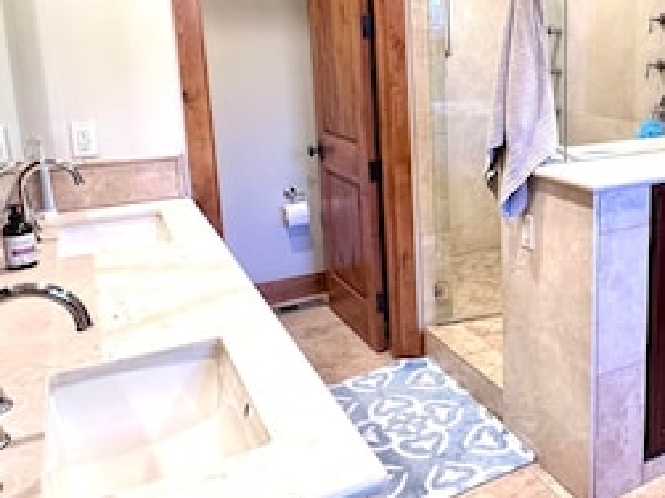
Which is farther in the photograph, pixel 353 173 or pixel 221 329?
pixel 353 173

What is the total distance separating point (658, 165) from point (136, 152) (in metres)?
1.78

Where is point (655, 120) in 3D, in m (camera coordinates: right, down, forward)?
(1.38, -0.54, 2.57)

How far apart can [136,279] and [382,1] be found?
57.7 inches

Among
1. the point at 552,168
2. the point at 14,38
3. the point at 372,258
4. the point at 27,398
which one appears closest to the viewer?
the point at 27,398

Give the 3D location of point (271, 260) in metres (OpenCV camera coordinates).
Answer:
(-0.27, 0.05, 3.84)

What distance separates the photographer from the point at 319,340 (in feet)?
11.3

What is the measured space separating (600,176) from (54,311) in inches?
53.9

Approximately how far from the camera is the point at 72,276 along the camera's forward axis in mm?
1939

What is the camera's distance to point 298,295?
3900 mm

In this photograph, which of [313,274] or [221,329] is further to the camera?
[313,274]

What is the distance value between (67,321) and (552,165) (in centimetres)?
130

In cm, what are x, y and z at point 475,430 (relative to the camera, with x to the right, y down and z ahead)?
(54, 66, 248)

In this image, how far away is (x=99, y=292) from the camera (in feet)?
5.93

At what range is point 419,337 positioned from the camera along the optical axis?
3.07 meters

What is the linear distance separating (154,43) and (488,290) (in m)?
1.89

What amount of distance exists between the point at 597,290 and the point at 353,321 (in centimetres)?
177

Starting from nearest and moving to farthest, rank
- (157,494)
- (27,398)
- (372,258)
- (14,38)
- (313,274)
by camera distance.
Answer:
(157,494) → (27,398) → (14,38) → (372,258) → (313,274)

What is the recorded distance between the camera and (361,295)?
3.27 m

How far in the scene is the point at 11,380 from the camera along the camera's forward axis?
1.42 meters

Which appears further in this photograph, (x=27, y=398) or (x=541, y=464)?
(x=541, y=464)

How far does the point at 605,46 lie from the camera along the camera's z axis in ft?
8.82

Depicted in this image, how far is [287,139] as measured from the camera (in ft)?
12.2
